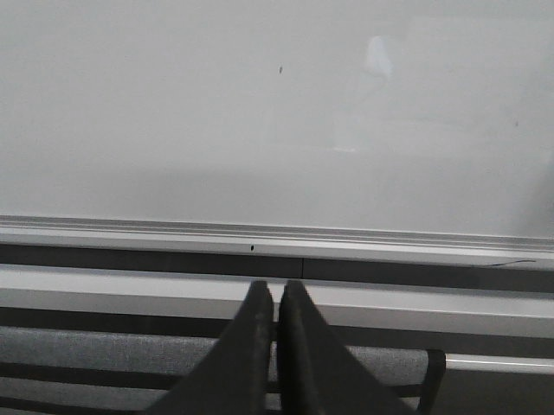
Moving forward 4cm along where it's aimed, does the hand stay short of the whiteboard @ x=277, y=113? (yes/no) yes
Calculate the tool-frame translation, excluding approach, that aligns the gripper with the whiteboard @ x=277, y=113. right by 0.2cm and up by 3.9cm
